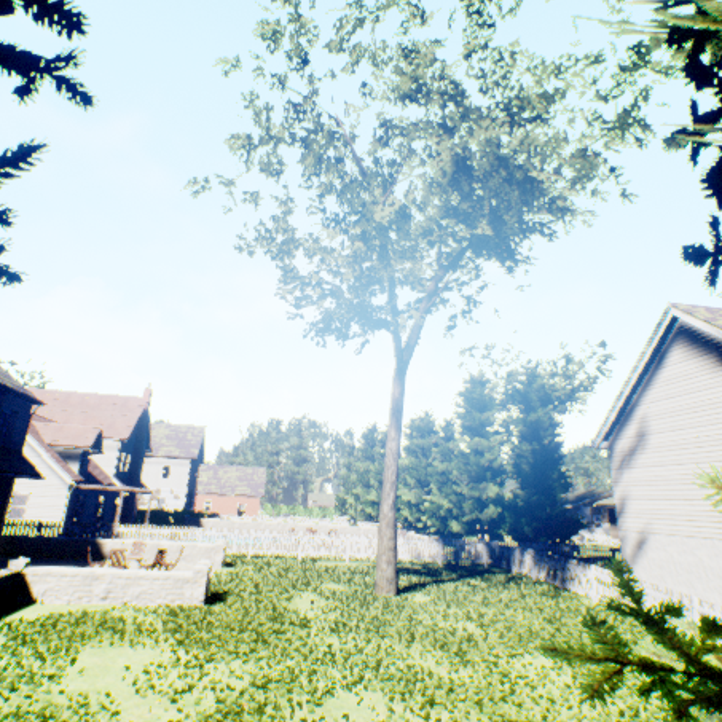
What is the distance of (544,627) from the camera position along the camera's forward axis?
1511cm

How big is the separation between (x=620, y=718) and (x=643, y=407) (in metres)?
13.5

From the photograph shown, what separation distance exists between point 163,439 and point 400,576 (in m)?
45.6

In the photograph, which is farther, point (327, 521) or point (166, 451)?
point (166, 451)

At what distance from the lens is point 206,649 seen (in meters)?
11.4

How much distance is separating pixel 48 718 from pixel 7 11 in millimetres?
10113

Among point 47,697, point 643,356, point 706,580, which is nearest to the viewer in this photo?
point 47,697

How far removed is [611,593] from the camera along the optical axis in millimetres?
19816

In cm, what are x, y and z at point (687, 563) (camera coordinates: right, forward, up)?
(1093, 1825, -667)

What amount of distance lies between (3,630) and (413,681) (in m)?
9.06

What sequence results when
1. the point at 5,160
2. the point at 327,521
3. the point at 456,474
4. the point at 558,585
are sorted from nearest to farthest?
the point at 5,160, the point at 558,585, the point at 456,474, the point at 327,521

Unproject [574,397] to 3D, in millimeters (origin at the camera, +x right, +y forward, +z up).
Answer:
(22490, 55484, -3564)

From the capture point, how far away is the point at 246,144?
18006 mm

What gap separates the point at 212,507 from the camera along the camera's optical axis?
77771 millimetres

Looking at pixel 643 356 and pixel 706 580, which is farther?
pixel 643 356

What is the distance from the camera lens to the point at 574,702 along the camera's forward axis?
1014cm

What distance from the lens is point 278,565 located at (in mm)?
25263

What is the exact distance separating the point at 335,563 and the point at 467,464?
644 inches

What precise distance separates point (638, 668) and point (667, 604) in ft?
1.03

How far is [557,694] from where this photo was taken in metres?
10.4

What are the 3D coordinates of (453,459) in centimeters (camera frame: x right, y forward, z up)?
(789, 4535, -828)

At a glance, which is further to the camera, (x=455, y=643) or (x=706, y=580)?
(x=706, y=580)

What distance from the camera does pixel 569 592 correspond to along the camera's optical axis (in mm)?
22185
